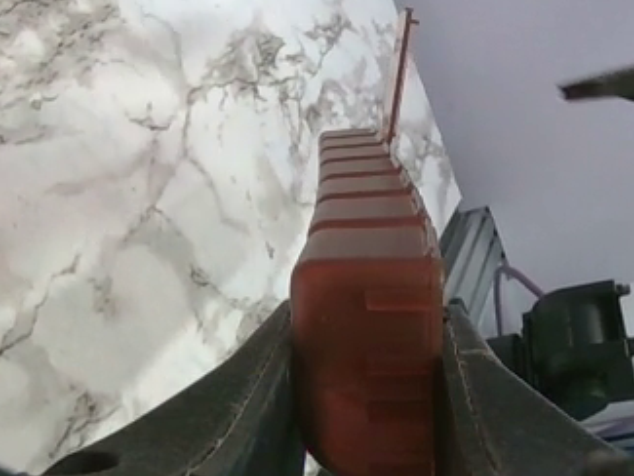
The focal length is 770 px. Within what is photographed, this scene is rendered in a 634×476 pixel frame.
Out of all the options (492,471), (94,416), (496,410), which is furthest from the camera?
(94,416)

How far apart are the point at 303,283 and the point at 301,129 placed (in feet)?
1.225

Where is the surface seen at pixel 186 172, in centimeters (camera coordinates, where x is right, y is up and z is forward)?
(-5.8, 3.0, 35.7)

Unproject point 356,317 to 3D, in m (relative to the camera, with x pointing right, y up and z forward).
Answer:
(0.006, -0.012, 0.114)

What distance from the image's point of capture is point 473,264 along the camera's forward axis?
755 mm

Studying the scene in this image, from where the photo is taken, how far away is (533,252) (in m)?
0.843

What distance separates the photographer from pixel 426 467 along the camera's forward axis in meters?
0.121

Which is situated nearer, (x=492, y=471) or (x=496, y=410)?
(x=492, y=471)

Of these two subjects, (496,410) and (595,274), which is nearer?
(496,410)

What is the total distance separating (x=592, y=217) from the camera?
2.641ft

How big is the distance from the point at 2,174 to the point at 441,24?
59.9 centimetres

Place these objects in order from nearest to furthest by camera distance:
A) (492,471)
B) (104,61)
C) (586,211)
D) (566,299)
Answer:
(492,471)
(104,61)
(566,299)
(586,211)

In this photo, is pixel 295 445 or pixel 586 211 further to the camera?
pixel 586 211

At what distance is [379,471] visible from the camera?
0.398 feet

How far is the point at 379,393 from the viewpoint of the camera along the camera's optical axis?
11.6 cm

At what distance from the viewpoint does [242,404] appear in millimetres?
96

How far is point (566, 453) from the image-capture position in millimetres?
75

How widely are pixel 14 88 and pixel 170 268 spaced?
9.4cm

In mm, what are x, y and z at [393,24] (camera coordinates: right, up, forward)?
(74, 204, 722)

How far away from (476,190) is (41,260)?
631 millimetres

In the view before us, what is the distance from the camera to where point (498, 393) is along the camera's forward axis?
0.096 metres

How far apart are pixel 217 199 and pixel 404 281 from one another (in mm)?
271

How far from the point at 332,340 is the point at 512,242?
0.764 m
